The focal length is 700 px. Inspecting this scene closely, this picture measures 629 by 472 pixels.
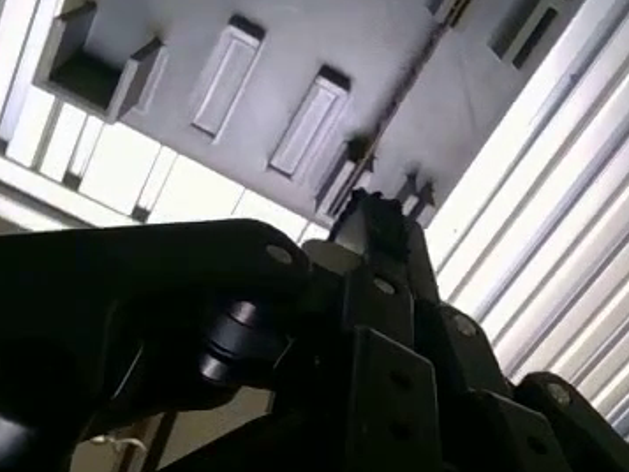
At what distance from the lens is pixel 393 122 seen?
34.6 centimetres

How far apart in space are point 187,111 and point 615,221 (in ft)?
0.761

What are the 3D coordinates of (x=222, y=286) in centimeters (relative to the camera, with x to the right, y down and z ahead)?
(-1.3, 0.7, 10.0)

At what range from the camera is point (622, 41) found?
0.328 meters

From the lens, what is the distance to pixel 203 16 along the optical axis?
330 millimetres

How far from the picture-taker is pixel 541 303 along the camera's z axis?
0.397 m

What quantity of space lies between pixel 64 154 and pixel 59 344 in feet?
1.051

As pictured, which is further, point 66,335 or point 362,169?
point 362,169

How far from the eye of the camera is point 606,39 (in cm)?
32.8

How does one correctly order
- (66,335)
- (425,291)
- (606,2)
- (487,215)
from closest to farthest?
(66,335) → (425,291) → (606,2) → (487,215)

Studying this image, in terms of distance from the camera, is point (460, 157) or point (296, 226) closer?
point (460, 157)

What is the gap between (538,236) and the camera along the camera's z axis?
1.241ft

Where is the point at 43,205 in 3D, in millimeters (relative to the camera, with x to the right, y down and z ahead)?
(-150, -17, 395)

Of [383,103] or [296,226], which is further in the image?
[296,226]

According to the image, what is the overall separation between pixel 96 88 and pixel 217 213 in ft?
0.304

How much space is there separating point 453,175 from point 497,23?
0.077 meters

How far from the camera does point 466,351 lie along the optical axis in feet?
0.379

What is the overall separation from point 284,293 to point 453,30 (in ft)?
0.829

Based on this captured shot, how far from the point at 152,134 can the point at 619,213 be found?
9.79 inches

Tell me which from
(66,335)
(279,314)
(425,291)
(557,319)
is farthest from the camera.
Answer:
(557,319)

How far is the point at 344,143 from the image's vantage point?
0.352 meters

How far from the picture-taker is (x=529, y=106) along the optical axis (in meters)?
0.346

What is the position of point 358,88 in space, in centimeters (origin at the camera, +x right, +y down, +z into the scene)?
(2.2, -7.1, 34.0)
